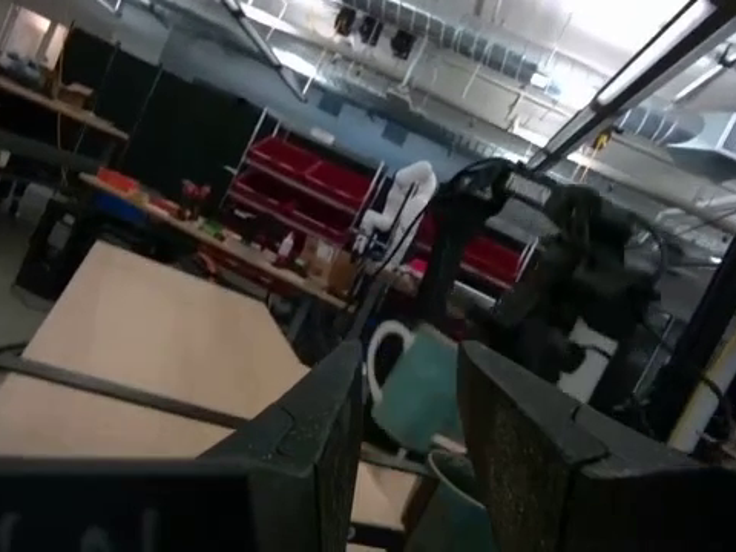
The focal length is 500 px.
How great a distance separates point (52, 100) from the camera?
11.632 feet

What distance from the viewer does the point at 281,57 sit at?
4.740m

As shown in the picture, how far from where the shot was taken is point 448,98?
14.626 ft

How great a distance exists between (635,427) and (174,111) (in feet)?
13.687

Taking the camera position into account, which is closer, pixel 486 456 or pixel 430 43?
pixel 486 456

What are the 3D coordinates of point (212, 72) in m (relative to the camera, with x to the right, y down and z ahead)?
(-1.494, -1.951, 4.771)

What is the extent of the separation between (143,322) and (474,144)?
15.256ft

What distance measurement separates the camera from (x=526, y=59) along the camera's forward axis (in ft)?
11.547

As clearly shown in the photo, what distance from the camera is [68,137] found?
3.711 metres

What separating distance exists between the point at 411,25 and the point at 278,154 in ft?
4.683

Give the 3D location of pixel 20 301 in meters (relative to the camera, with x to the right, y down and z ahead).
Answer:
(-1.920, 0.141, 2.726)

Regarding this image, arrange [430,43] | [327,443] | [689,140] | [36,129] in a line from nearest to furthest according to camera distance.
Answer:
[327,443]
[689,140]
[36,129]
[430,43]

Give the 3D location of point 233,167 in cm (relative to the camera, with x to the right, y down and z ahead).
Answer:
(-110.9, -89.3, 411.7)

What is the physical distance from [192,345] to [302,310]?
3.030 metres

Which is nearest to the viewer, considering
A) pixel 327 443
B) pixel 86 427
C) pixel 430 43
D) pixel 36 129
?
pixel 327 443

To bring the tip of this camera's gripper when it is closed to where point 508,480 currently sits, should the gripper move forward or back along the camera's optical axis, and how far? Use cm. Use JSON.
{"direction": "back", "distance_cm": 3.1}

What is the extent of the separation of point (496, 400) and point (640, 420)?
761mm

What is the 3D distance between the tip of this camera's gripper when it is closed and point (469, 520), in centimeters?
17.9

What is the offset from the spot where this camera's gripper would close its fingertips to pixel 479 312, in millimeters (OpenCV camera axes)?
(111, 19, 432)

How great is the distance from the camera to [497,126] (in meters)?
4.533

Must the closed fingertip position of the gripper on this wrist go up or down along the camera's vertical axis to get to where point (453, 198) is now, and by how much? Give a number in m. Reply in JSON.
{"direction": "up", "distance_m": 0.137}

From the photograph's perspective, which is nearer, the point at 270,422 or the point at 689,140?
the point at 270,422

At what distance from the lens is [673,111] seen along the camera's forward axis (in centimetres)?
326.0

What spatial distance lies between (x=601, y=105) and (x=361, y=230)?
65.41 inches

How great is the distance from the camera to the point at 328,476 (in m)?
0.070

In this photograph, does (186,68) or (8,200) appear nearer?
(8,200)

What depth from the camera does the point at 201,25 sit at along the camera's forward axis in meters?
4.736
